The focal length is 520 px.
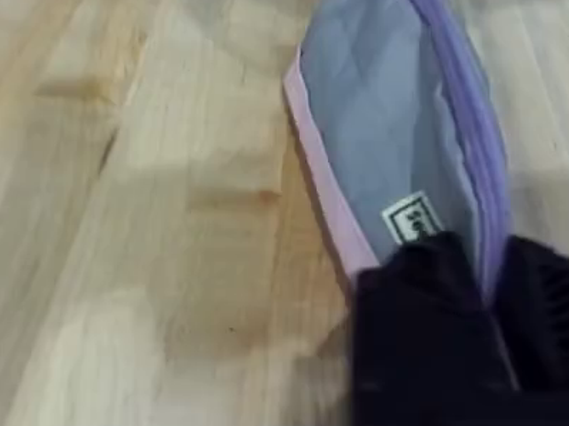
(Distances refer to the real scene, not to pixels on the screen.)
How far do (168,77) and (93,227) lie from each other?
11.0 cm

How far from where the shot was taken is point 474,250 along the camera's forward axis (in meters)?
0.17

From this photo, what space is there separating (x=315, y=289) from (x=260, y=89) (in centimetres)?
13.9

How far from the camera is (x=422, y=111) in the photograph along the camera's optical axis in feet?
0.66

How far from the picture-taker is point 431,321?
0.14 meters

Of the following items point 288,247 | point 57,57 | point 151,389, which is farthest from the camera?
point 57,57

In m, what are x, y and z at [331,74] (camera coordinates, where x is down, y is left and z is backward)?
(-0.062, -0.021, -0.231)

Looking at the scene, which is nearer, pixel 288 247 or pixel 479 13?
pixel 288 247

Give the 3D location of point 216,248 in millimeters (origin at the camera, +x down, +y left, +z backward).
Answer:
(17, 32, -255)

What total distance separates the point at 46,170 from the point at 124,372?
0.366 ft

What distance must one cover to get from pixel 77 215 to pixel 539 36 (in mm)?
376

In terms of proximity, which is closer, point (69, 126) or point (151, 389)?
point (151, 389)

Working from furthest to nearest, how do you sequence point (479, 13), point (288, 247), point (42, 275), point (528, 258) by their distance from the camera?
point (479, 13) > point (288, 247) > point (42, 275) > point (528, 258)

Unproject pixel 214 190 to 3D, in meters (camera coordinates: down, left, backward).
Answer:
(-0.012, 0.035, -0.274)

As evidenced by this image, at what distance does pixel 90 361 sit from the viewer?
8.60 inches

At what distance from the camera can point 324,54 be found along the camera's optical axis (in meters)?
0.24

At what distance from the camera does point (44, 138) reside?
27.9cm

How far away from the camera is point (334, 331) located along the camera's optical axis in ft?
0.78

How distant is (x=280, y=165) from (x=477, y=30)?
0.23 meters

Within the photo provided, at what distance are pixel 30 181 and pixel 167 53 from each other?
11.7 centimetres

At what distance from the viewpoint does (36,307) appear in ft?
0.75

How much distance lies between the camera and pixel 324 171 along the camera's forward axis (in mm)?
226

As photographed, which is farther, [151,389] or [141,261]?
[141,261]
